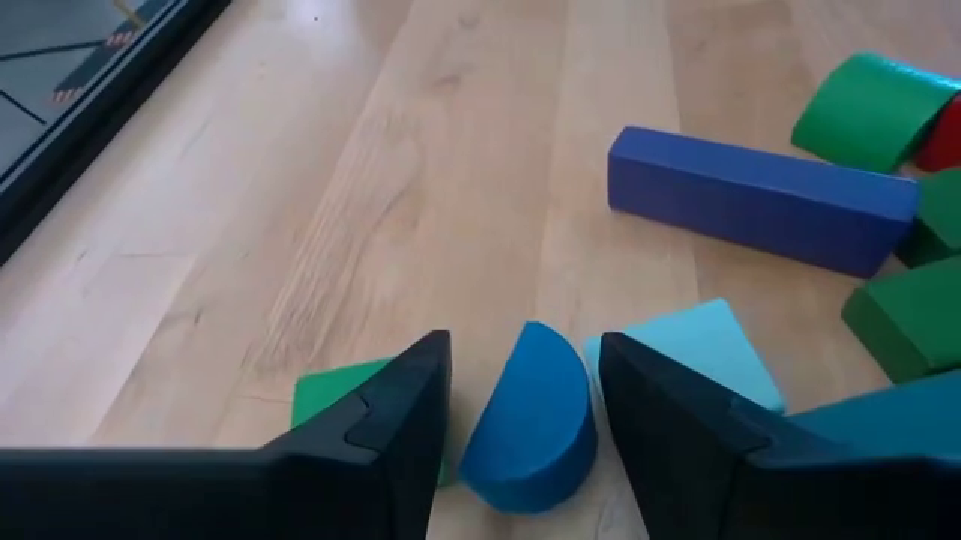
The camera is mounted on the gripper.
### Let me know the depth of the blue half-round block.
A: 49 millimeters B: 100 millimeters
B

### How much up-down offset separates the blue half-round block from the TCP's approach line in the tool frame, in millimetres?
down by 7 millimeters

